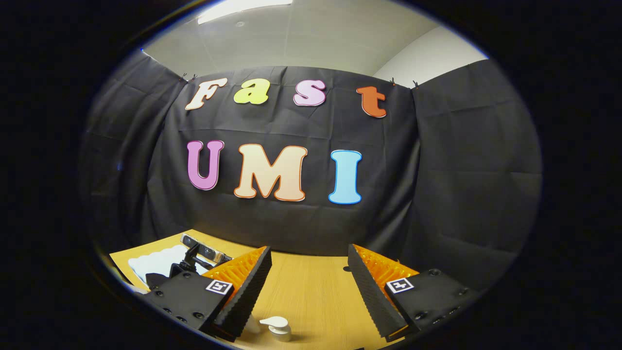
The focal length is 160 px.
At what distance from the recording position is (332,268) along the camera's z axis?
24.35 inches

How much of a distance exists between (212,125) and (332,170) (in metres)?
0.745

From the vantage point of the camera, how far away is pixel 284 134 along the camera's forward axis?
0.756 meters

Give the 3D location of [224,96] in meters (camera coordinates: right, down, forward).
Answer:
(-0.554, -0.599, 0.735)

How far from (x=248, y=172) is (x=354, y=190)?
540 mm

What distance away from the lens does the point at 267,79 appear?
2.537ft

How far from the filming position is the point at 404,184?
775mm

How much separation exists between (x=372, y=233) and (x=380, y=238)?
0.248 feet

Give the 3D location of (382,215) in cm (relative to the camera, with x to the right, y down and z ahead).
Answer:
(39.5, 22.8, 76.7)

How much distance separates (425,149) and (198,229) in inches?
59.04

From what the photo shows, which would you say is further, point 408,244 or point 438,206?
point 408,244

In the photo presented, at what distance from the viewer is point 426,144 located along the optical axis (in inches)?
28.38

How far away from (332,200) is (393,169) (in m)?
0.394

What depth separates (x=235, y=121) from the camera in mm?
730

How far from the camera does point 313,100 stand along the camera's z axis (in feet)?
2.576

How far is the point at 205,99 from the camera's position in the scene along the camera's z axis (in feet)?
2.362

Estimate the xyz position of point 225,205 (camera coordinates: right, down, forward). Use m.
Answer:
(-0.447, 0.155, 0.706)

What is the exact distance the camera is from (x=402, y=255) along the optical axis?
0.713 metres

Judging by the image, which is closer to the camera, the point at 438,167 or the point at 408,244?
the point at 438,167

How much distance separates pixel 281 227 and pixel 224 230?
0.337 m
